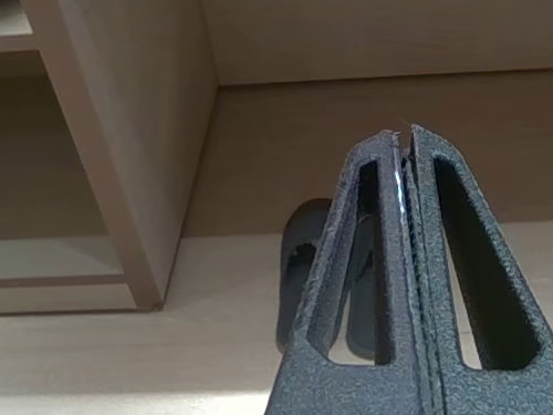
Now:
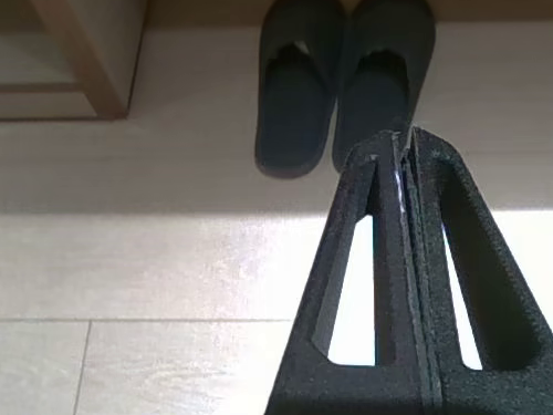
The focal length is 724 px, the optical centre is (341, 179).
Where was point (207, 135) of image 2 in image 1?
[233, 323]
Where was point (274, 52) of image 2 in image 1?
[293, 250]
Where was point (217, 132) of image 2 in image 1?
[242, 320]
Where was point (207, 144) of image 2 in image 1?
[233, 330]
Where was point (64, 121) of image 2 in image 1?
[106, 313]
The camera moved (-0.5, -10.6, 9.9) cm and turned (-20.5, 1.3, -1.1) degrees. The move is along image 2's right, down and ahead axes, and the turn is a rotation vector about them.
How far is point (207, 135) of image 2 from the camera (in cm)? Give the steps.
Match in image 1: (233, 323)
Lens distortion: small
Corrected for the turn = (233, 323) rotated by (20.5, -1.3, 1.1) degrees = (216, 59)
Shift in y = 59 - 135 = -76 px
Pixels from centre = 59 - 179 = -120 px
Depth = (focal length × move down - pixels from centre × move ahead) / shift = (724 × (-10.6) - (-120) × 9.9) / (-76) = (-7674.4 - (-1188)) / (-76) = -6486.4 / (-76) = 85.3 cm
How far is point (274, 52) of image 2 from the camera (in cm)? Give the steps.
Match in image 1: (293, 250)
Lens distortion: small
Corrected for the turn = (293, 250) rotated by (20.5, -1.3, 1.1) degrees = (276, -15)
Shift in y = -15 - 52 = -67 px
Pixels from centre = -15 - 179 = -194 px
Depth = (focal length × move down - pixels from centre × move ahead) / shift = (724 × (-10.6) - (-194) × 9.9) / (-67) = (-7674.4 - (-1920.6)) / (-67) = -5753.8 / (-67) = 85.9 cm
